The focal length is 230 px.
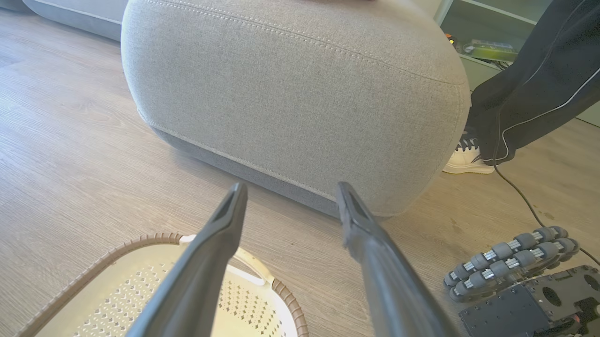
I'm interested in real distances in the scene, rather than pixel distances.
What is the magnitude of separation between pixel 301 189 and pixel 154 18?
0.349m

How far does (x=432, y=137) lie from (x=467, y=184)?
0.569 m

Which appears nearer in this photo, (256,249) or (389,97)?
(389,97)

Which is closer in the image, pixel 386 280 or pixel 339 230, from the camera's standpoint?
pixel 386 280

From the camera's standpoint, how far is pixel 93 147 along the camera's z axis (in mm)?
532

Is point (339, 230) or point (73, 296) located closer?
point (73, 296)

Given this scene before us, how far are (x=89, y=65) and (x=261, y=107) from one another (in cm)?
86.2

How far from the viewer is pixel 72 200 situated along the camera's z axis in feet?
1.401

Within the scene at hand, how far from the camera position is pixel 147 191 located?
18.80 inches

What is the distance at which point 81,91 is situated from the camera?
673mm

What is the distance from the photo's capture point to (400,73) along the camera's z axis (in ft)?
0.904

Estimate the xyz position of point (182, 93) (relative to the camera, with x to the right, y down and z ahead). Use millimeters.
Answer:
(-188, -111, 373)

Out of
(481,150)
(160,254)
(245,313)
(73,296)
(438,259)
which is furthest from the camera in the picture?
(481,150)

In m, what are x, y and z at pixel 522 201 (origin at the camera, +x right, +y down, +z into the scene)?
(0.726, 0.128, 0.715)

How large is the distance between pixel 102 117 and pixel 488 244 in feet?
3.473

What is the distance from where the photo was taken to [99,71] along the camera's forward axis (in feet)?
2.532

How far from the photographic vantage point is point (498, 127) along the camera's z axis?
25.15 inches

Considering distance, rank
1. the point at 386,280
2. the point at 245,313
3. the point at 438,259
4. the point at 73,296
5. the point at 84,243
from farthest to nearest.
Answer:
the point at 438,259
the point at 84,243
the point at 245,313
the point at 73,296
the point at 386,280

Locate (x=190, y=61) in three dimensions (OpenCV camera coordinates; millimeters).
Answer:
(-160, -149, 337)

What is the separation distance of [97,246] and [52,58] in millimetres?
837

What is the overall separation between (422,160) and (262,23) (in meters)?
0.280

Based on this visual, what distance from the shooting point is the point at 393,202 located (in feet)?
1.225

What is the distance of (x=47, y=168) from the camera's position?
46.2cm
